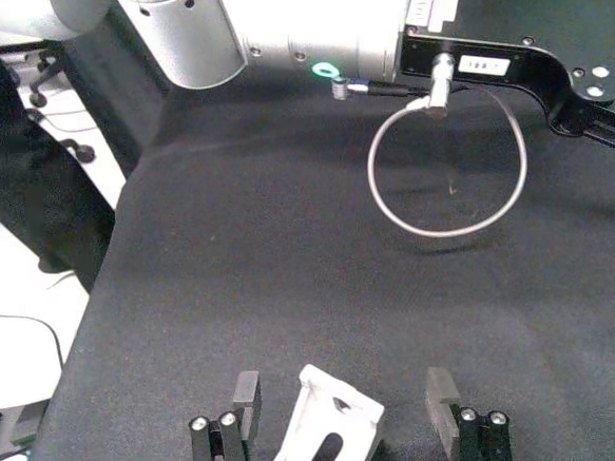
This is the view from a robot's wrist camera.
What distance is the surface at (0,372) from the camera at?
=> 101.6 cm from the camera.
What distance is the surface at (511,187) from the camera at?
=> 27.3 cm from the camera.
What distance is the surface at (183,172) from the camera at?
=> 32.4 cm from the camera.
What distance is the surface at (217,365) from the camera at?
=> 21.4 cm from the camera.
What distance is the surface at (410,377) from the camera at?
=> 19.9 cm from the camera.
What distance is the surface at (218,221) from the camera at?
=> 28.4 cm from the camera.
How far away does the surface at (22,274) sit from the point where this was shot?
=> I'd say 122.2 cm.
How far apart are the surface at (410,377) and the surface at (0,372) in real space, point to point?
=> About 118.2 cm, straight-line.
